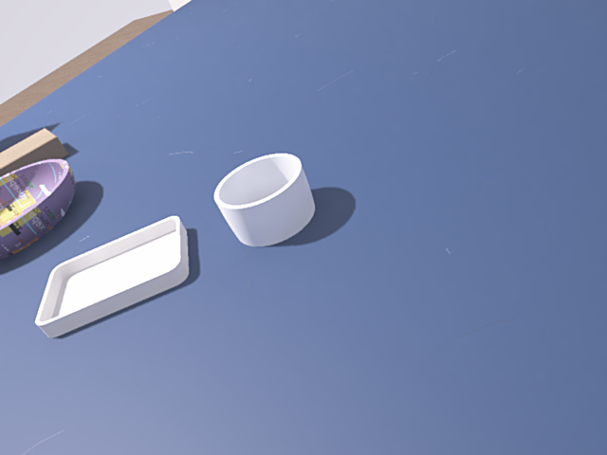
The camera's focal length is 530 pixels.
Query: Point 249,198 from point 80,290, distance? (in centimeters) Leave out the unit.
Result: 10.6
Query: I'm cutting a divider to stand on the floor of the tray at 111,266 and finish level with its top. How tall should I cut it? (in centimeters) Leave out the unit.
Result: 0.8
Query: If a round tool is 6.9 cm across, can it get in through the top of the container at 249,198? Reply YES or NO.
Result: NO
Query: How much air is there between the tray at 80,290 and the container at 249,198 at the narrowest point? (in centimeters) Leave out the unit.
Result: 2.8
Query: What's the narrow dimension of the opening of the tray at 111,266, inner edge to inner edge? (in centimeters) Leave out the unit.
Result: 5.0
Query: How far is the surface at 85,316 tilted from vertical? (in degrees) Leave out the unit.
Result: 0
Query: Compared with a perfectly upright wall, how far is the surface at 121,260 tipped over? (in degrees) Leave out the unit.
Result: 90
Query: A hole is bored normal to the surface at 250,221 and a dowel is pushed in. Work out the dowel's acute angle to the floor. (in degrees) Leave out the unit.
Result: 2
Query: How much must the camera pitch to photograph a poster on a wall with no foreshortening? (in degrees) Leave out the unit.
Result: 33
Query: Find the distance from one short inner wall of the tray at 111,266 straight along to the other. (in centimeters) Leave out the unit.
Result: 7.6
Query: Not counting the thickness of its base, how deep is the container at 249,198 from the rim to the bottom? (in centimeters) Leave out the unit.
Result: 2.3
